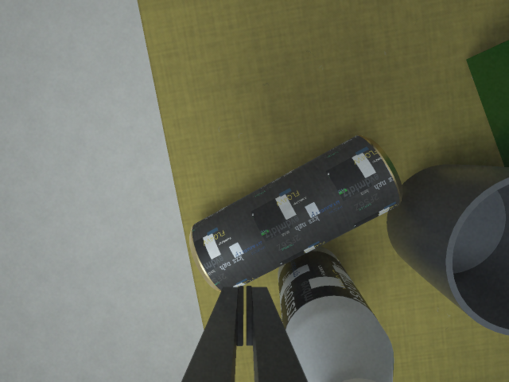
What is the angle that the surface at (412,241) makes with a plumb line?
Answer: 1 deg
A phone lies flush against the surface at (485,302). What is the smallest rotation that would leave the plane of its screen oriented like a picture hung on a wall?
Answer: 0 deg
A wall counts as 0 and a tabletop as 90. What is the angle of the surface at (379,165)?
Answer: 74 deg
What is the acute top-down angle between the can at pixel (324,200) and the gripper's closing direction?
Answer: 29 deg
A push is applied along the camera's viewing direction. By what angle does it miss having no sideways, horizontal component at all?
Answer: 8 deg
